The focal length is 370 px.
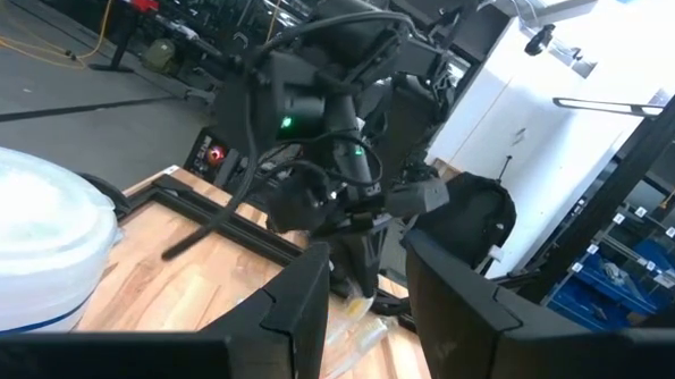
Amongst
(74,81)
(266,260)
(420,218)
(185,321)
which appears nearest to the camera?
(185,321)

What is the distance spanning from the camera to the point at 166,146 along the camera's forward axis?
10.237ft

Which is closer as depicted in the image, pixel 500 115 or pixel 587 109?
pixel 587 109

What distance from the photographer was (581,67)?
14.058 ft

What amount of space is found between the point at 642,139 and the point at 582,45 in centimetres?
409.1

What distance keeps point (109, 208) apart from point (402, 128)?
1.395 ft

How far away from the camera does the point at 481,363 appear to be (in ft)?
0.206

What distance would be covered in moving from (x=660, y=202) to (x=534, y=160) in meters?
1.881

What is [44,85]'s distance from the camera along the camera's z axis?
9.409 feet

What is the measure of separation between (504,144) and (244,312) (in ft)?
17.117

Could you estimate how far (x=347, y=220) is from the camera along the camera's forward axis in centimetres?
33.4

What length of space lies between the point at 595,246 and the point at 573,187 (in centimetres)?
95.2

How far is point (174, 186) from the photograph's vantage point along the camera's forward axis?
69.2cm

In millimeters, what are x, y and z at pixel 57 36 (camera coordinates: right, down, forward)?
(-2976, -1620, 3878)

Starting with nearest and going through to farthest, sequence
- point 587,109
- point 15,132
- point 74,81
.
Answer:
point 15,132
point 74,81
point 587,109

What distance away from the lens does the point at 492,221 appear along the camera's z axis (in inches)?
105.96

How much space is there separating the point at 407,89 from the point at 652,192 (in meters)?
5.953

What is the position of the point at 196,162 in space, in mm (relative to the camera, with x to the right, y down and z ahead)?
(-945, -179, 2466)

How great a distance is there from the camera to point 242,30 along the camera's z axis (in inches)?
171.17

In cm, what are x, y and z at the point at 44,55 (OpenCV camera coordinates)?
(-268.8, -123.5, 335.2)

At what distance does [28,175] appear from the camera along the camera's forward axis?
0.615 feet

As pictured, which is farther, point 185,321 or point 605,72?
point 605,72

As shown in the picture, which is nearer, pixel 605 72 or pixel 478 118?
pixel 605 72
